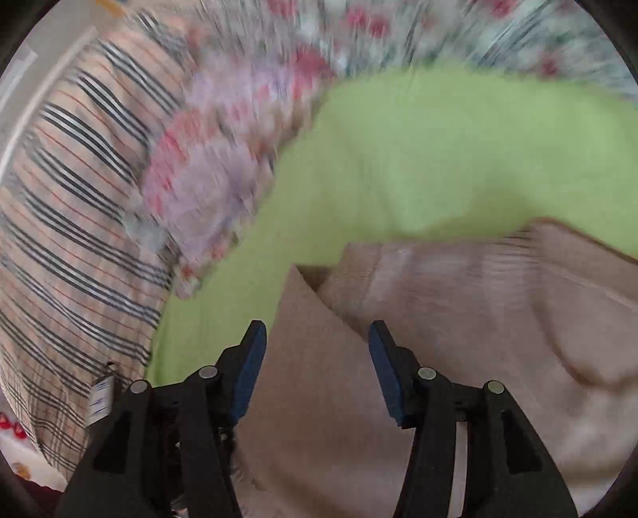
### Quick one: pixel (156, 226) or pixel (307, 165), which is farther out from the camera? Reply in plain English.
pixel (156, 226)

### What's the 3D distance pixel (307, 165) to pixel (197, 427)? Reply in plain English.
It comes to 30.0 cm.

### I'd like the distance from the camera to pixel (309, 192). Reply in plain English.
27.8 cm.

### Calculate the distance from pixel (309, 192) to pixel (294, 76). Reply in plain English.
Straight line: 19.7 cm.

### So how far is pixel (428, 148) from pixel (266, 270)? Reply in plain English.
Around 21.7 cm.

